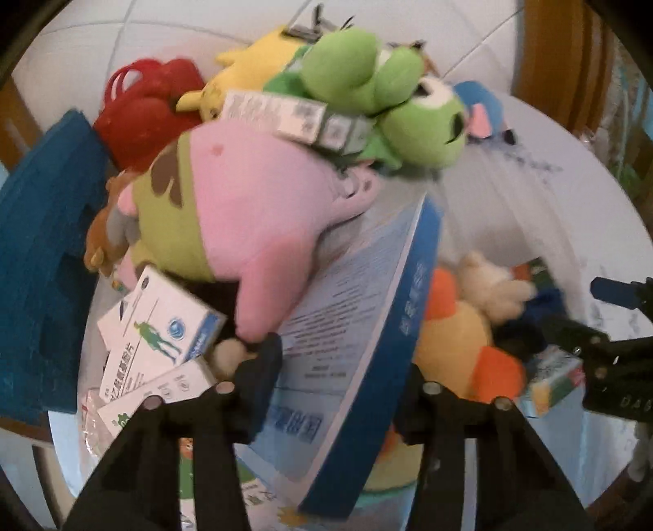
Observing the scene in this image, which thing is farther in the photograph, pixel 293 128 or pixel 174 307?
pixel 293 128

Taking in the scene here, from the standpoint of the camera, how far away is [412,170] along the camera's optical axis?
0.30 metres

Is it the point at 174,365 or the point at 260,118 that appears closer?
the point at 174,365

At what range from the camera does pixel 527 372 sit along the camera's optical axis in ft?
0.43

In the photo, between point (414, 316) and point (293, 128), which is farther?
point (293, 128)

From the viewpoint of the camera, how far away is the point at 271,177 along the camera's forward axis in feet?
0.54

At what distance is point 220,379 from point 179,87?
535 millimetres

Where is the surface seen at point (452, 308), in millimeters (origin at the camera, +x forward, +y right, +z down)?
(144, 80, 20)

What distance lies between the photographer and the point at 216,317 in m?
0.15

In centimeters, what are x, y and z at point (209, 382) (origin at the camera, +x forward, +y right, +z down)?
(12.7, -6.8, 6.2)

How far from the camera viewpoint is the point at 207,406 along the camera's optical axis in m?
0.07

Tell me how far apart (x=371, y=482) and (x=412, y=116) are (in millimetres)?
290

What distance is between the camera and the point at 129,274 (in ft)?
0.53

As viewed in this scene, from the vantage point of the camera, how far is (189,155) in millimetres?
140

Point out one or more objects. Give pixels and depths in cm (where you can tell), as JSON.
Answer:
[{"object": "blue crate", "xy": [45, 262]}, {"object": "pink star plush", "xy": [253, 204], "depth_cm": 15.5}, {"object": "large flat blue-edged box", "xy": [359, 311], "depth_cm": 10.8}]

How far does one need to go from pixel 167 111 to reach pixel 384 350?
56.8 centimetres

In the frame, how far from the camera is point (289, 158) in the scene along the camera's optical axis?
7.14 inches
